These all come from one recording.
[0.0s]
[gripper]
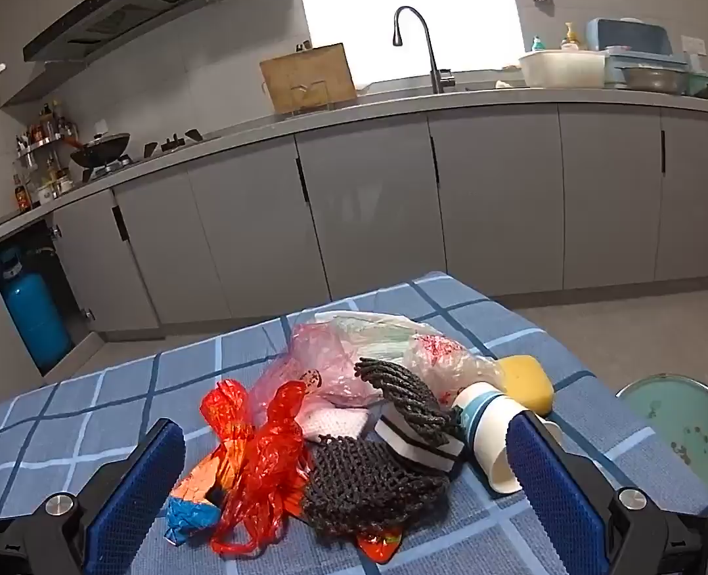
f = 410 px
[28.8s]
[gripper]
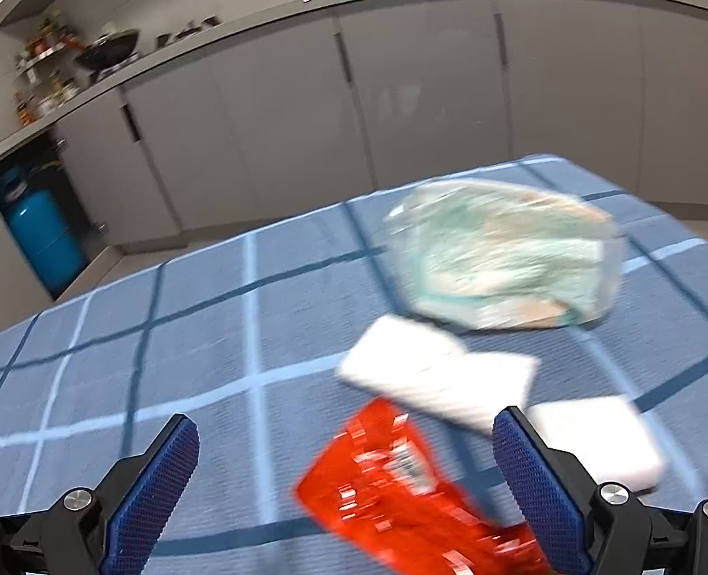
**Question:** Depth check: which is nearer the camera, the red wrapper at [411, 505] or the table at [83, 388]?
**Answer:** the red wrapper

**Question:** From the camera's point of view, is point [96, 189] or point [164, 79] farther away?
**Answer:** point [96, 189]

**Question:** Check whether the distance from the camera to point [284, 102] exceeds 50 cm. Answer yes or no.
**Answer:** yes

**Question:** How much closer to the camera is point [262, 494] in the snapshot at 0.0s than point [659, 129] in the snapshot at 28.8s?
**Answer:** 58.6 cm

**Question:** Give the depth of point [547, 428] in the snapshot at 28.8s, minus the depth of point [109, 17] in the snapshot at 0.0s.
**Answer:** -116.2 cm

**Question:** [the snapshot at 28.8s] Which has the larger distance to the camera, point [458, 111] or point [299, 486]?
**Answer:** point [458, 111]

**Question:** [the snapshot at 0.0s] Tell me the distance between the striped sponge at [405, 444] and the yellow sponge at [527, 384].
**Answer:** 14.5 cm

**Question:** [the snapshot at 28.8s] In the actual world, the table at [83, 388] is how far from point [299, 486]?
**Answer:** 23.5 cm

